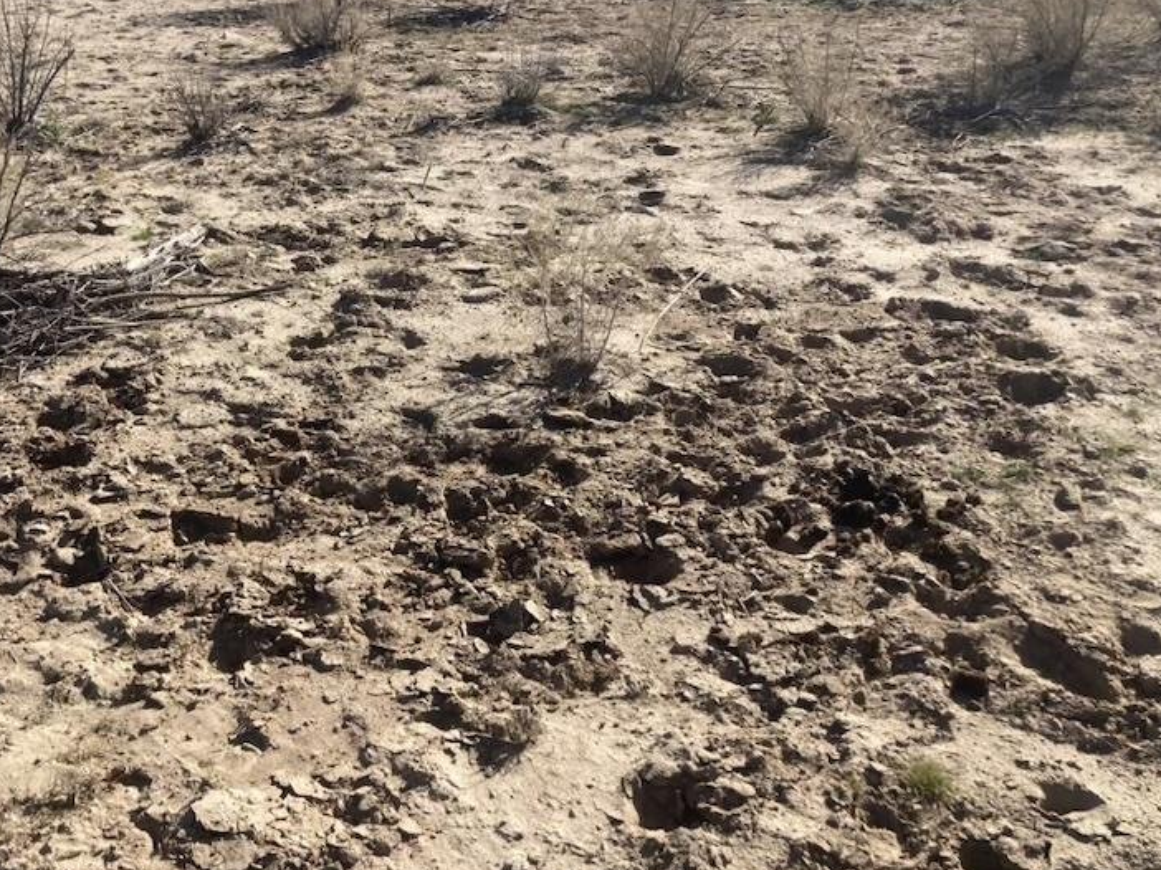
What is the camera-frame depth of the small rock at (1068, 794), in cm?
212.5
